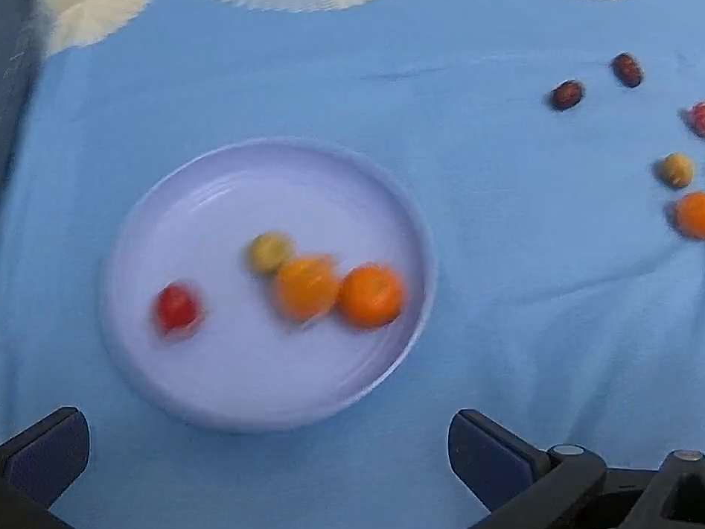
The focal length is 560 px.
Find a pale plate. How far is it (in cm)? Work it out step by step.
Position in the image: (215, 393)
Edge pixels: (103, 289), (430, 280)
Size in pixels = sqrt((430 - 103)**2 + (289 - 280)**2) = 327 px
True size ~ 19.8 cm
Distance from the camera = focal length * true size / size in pixels = 560 * 19.8 / 327 = 33.9 cm
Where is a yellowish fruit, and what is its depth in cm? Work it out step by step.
Position in the image: (269, 252)
Edge pixels: (251, 269), (284, 236)
Size in pixels = sqrt((284 - 251)**2 + (269 - 236)**2) = 47 px
True size ~ 2.9 cm
Distance from the camera = focal length * true size / size in pixels = 560 * 2.9 / 47 = 34.6 cm
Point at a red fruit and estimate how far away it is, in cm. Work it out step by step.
Position in the image: (178, 309)
Edge pixels: (171, 283), (182, 332)
Size in pixels = sqrt((182 - 171)**2 + (332 - 283)**2) = 50 px
True size ~ 2.9 cm
Distance from the camera = focal length * true size / size in pixels = 560 * 2.9 / 50 = 32.5 cm
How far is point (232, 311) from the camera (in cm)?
33.8
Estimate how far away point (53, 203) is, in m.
0.401
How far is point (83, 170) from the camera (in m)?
0.418
